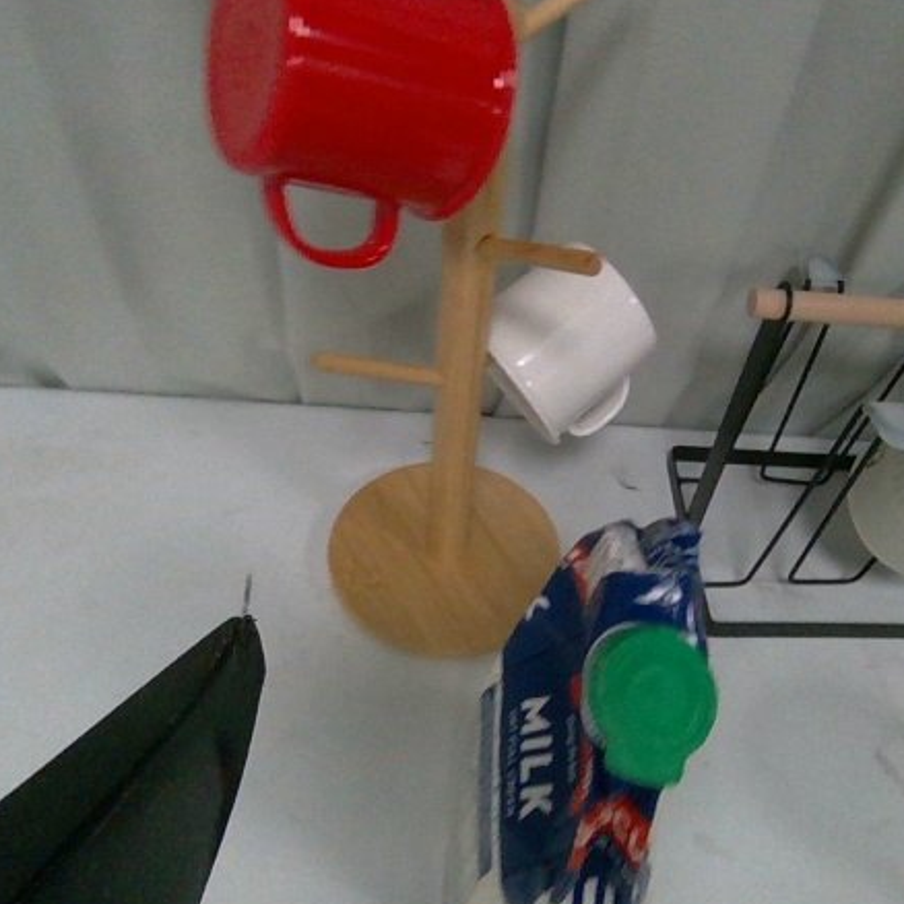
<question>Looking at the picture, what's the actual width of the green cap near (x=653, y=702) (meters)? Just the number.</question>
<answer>0.028</answer>
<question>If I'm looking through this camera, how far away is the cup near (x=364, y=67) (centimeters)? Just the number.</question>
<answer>20.5</answer>
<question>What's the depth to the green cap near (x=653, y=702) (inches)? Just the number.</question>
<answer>7.2</answer>
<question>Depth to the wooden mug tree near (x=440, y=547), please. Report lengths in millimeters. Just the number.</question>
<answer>422</answer>
